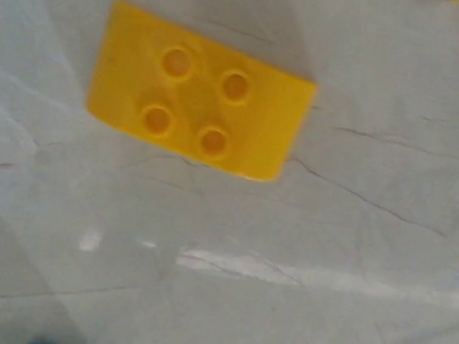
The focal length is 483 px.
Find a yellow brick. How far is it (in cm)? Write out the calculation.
Location: (199, 108)
Endpoints: (99, 55), (294, 140)
Span in pixels = sqrt((294 - 99)^2 + (140 - 55)^2) = 213 px
True span ≈ 6.0 cm
Distance = focal length * true span / span in pixels = 483 * 6.0 / 213 = 13.6 cm
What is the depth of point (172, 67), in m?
0.124
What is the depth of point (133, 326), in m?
0.179
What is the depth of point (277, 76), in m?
0.128
